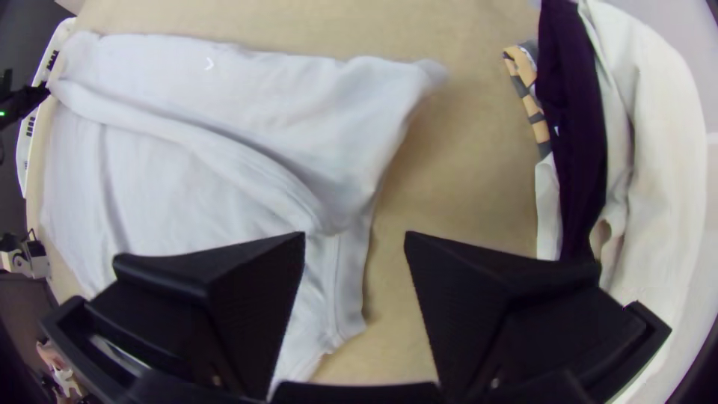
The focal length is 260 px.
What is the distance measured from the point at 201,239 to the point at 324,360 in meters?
0.141

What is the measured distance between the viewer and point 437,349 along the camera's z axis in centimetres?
6.9

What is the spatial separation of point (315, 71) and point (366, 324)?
17.6cm

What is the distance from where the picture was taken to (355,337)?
0.167 meters

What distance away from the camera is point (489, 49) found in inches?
7.20

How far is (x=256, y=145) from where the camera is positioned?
0.147 metres

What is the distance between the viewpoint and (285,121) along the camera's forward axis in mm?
141

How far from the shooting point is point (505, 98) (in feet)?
0.586

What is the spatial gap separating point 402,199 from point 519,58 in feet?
0.496

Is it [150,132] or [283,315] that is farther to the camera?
[150,132]

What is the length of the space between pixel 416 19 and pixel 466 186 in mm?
144

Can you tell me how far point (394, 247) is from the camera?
6.78 inches

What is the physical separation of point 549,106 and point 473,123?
6.5 cm

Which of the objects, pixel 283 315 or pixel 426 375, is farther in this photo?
pixel 426 375

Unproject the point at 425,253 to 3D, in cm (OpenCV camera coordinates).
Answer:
(2.3, 2.9, 8.5)

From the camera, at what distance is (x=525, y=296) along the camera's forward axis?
37 mm

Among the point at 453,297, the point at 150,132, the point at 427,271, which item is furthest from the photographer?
the point at 150,132

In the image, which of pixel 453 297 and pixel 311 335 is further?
pixel 311 335

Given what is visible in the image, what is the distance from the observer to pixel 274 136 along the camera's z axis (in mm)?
144

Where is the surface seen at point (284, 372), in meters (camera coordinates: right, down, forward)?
(-0.065, 0.173, 0.164)

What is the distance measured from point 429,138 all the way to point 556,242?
5.31 inches

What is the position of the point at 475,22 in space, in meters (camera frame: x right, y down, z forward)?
(0.104, -0.135, 0.186)

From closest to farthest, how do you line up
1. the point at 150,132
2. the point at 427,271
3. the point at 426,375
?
the point at 427,271 < the point at 426,375 < the point at 150,132
